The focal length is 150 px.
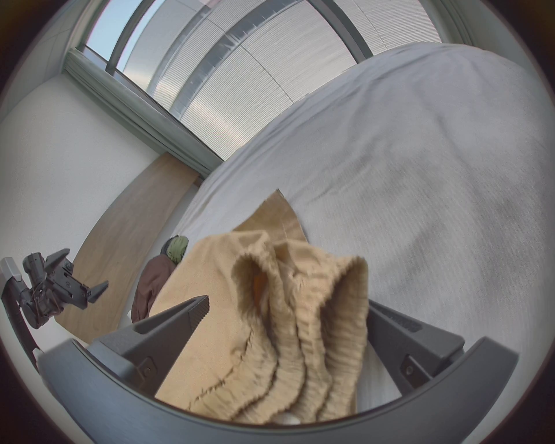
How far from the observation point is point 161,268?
1.422ft

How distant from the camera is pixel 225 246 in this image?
0.500ft

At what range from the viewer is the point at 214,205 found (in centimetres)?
47.7

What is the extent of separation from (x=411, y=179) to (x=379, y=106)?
0.18m

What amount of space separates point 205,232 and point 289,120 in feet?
1.62

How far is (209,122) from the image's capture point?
1.11 meters

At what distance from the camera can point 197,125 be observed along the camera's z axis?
1.12 m

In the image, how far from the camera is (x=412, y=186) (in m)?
0.09

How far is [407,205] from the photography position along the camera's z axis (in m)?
0.09

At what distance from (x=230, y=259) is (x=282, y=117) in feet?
2.46

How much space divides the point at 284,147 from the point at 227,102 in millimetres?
1108

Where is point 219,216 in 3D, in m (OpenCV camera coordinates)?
(-0.152, -0.015, 0.379)

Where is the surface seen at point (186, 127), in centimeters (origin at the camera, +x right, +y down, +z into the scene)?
(-78.6, -81.7, 104.2)

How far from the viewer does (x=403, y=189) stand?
0.315 feet

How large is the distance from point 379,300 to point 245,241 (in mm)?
119

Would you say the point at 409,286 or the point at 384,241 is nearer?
the point at 409,286

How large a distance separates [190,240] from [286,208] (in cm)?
44.8

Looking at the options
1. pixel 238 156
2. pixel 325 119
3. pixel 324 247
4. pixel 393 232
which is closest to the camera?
pixel 393 232

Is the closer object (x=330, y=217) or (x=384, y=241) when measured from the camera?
(x=384, y=241)

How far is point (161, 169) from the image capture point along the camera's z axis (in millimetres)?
1007

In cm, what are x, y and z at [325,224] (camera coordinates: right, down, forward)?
(4.5, 0.2, 13.6)

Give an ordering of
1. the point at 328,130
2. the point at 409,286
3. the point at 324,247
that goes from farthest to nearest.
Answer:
1. the point at 328,130
2. the point at 324,247
3. the point at 409,286

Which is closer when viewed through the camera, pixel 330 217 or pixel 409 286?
pixel 409 286
